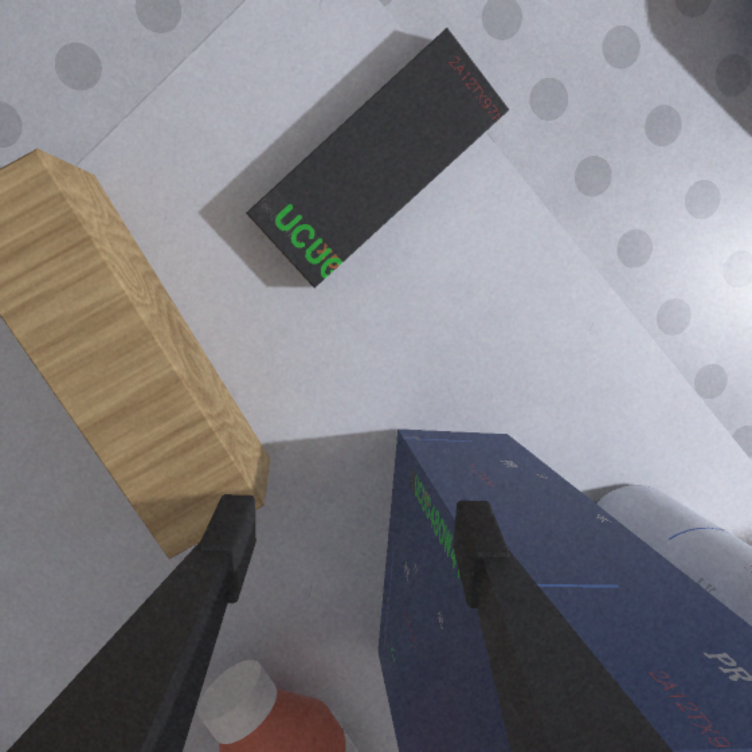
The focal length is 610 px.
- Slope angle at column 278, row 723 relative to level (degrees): 58°
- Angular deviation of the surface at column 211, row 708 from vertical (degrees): 0°
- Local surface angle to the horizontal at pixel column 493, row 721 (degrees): 90°
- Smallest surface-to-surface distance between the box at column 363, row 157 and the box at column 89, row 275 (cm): 4cm
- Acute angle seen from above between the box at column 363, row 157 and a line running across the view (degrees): 42°
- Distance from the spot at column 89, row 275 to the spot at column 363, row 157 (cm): 11cm
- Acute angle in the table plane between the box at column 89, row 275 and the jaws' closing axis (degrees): 59°
